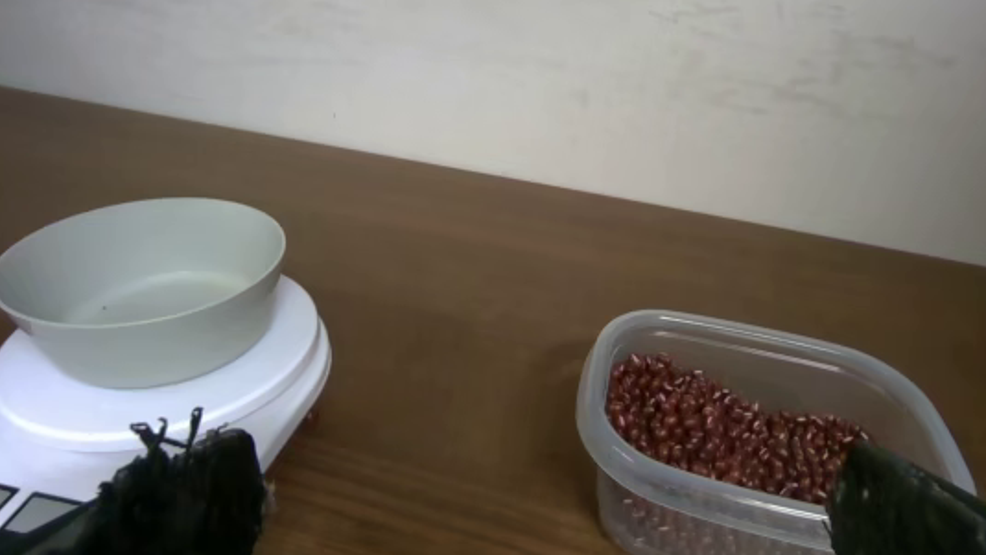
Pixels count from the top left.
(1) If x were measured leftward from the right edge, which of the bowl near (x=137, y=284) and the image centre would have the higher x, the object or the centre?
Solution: the object
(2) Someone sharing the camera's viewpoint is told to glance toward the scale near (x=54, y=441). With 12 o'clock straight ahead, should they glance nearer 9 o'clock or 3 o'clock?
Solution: 9 o'clock
